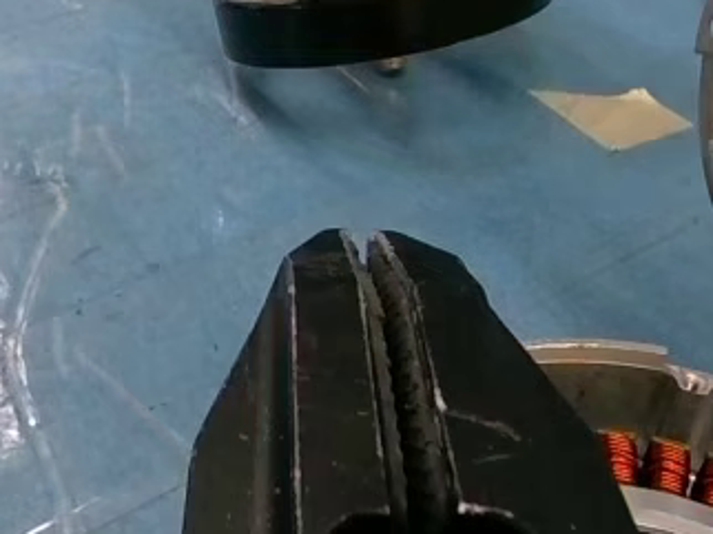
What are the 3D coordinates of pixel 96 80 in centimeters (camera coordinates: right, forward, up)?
(-7.3, 23.6, 5.2)

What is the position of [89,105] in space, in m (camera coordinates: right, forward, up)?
(-0.072, 0.228, 0.043)

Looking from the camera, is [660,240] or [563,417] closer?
[563,417]

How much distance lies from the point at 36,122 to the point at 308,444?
0.596 feet

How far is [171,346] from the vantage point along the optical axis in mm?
172

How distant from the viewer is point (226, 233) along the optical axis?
0.195 m

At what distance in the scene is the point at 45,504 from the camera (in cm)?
14.6

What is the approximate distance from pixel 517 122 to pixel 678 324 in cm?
7.0

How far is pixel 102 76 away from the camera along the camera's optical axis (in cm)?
23.8

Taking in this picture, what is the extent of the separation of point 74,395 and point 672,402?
10.2 cm

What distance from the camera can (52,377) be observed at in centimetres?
16.4

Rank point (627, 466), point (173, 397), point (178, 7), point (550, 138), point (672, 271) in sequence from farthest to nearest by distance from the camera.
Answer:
point (178, 7), point (550, 138), point (672, 271), point (173, 397), point (627, 466)

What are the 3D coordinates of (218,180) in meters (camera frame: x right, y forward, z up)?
(-0.033, 0.208, 0.021)

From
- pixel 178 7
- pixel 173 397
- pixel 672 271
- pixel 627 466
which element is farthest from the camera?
pixel 178 7

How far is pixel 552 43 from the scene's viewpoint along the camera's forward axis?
0.847 ft

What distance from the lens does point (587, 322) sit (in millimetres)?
182

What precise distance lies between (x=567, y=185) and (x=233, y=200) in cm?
7.9

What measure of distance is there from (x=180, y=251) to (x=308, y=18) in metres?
0.061

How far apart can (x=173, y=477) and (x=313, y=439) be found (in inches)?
3.67

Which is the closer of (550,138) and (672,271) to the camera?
(672,271)

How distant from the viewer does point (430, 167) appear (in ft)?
0.703

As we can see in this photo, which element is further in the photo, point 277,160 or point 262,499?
point 277,160

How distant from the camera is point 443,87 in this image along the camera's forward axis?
0.238m
